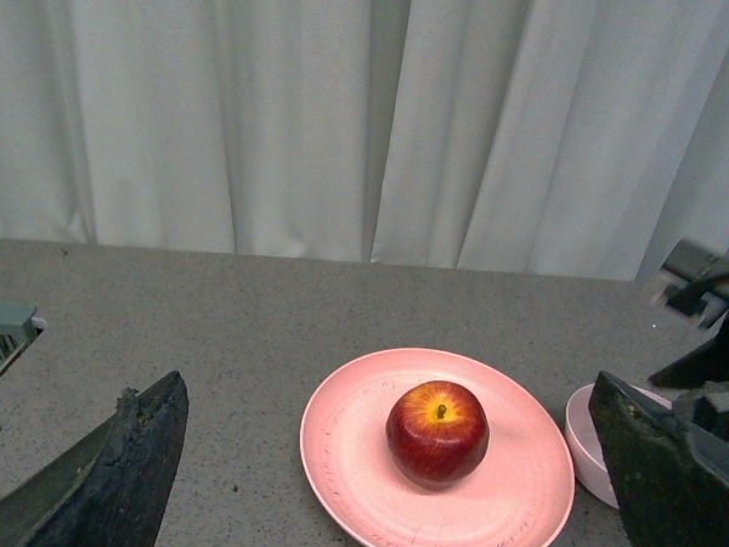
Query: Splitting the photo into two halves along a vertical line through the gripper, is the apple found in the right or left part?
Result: right
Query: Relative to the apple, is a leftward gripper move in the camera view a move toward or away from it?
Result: away from
